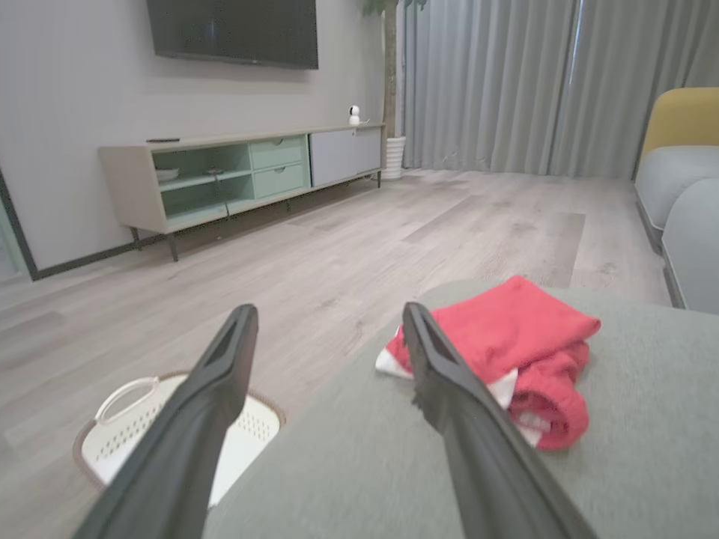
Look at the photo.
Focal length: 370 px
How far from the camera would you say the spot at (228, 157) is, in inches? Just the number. 73.7
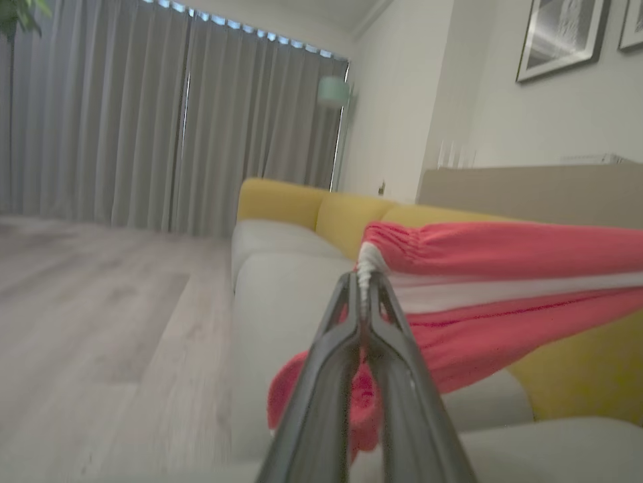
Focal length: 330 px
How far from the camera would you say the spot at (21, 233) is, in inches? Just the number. 97.1
